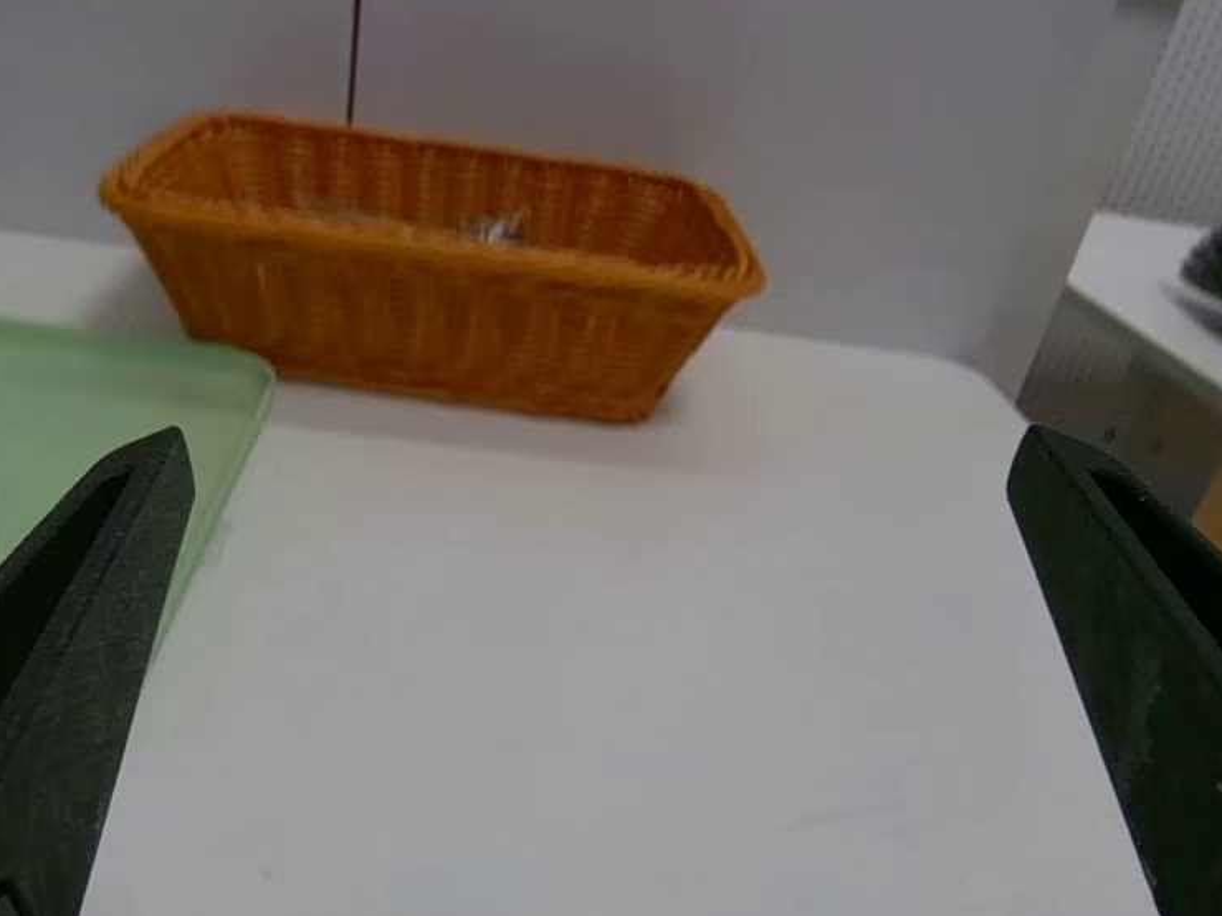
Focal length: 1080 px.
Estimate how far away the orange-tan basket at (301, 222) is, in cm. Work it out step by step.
True size ≈ 25.6 cm
Edges: (126, 224), (725, 310)
Size in pixels = √((725 − 126)² + (310 − 224)²) = 605 px
Depth = focal length × true size / size in pixels = 1080 × 25.6 / 605 = 45.7 cm
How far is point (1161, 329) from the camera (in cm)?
78.8
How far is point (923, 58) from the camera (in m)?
0.589
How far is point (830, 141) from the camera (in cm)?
61.1
